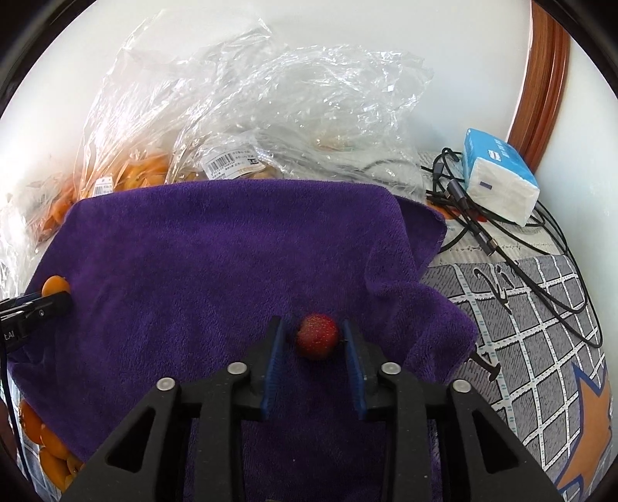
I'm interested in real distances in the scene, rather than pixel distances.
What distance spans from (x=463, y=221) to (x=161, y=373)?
10.86 inches

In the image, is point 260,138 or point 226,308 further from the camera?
point 260,138

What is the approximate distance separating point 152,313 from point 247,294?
0.07 m

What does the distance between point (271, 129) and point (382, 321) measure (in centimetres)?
19.1

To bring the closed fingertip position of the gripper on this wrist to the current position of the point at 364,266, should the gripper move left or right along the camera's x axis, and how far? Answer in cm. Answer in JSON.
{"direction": "right", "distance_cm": 3.1}

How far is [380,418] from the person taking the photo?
6.3cm

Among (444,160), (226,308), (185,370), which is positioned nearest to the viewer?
(185,370)

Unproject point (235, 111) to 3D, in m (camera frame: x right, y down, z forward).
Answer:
(-0.081, -0.156, 0.199)

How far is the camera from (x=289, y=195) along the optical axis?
0.16 metres

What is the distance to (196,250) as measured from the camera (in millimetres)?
165

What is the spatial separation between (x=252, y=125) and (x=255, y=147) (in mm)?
36

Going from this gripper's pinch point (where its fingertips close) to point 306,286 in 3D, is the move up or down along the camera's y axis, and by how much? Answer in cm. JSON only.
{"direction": "up", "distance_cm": 2.2}

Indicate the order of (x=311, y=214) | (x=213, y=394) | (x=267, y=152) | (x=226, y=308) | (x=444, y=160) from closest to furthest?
(x=213, y=394) < (x=226, y=308) < (x=311, y=214) < (x=267, y=152) < (x=444, y=160)

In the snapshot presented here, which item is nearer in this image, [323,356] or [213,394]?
[213,394]

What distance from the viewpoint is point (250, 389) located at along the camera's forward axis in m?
0.07

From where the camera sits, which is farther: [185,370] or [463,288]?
[463,288]

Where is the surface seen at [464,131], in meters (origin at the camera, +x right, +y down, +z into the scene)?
(0.243, -0.211, 0.284)

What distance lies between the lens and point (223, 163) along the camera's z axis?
186 millimetres

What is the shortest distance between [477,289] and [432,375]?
9.9 centimetres

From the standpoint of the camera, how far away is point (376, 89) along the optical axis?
0.17 m

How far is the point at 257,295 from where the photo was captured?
0.14 meters

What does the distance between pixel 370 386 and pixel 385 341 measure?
1.76 inches

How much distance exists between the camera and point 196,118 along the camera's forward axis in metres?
0.21

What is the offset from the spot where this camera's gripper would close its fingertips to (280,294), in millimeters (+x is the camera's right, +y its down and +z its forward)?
(-21, -18, 14)

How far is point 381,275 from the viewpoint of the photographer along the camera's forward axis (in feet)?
0.43

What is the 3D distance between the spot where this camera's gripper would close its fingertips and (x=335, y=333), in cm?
1.8

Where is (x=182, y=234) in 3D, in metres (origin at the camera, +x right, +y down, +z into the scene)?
(-0.108, -0.024, 0.174)
